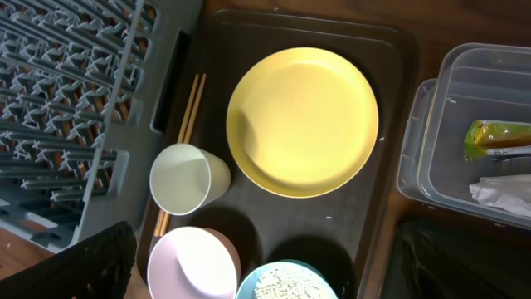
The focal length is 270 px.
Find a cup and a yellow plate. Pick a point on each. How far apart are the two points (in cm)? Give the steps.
Cup: at (191, 174), depth ≈ 35.2 cm
Yellow plate: at (303, 111), depth ≈ 34.5 cm
Difference across the image ≈ 16.6 cm
Depth difference = 35.2 − 34.5 = 0.7 cm
Total distance = √(difference across the image² + depth difference²) = √(16.6² + 0.7²) = 16.6 cm
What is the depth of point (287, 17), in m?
0.362
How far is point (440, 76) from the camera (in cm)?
21.9
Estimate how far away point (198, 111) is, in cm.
38.5
